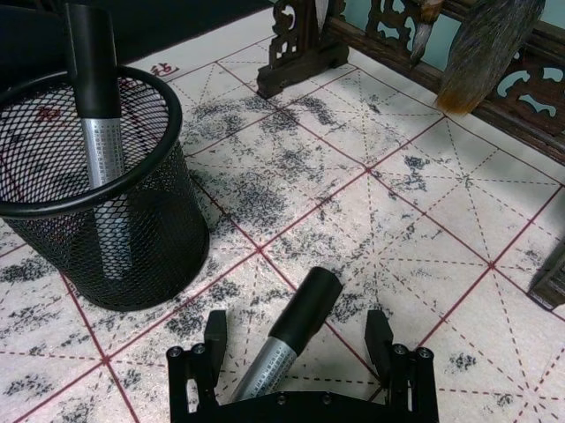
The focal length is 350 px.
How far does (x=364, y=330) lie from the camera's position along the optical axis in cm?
18.6

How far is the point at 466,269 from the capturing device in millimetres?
207

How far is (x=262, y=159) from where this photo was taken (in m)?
0.26

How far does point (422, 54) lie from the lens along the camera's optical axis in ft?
0.73

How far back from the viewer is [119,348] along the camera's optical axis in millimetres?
181

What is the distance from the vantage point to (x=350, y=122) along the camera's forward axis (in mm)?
285

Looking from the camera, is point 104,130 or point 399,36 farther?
point 399,36

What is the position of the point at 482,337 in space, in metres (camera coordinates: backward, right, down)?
(-0.184, 0.107, 0.067)

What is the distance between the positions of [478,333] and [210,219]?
0.560 feet

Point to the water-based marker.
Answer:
[297, 317]

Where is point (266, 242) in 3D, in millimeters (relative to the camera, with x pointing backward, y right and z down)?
(-218, -11, 19)

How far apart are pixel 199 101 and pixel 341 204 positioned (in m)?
0.16

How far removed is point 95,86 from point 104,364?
0.14 m

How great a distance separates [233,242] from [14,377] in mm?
130

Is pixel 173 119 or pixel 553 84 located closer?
pixel 173 119

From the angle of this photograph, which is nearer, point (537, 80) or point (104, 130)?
point (104, 130)

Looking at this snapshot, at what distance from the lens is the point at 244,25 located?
1.239 ft

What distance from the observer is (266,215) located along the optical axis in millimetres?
231
